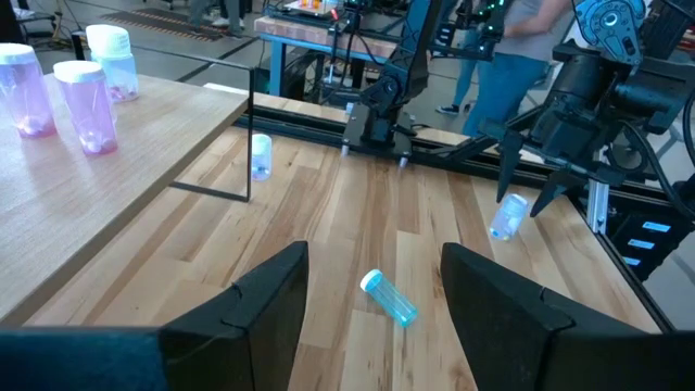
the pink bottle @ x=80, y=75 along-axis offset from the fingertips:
14.4cm
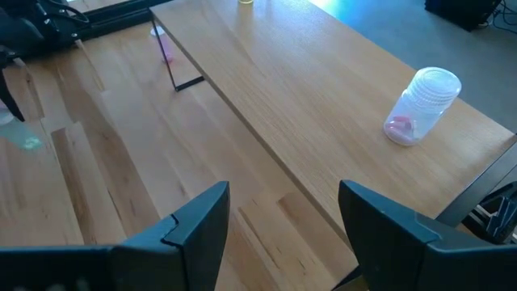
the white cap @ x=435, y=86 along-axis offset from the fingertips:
10.0cm
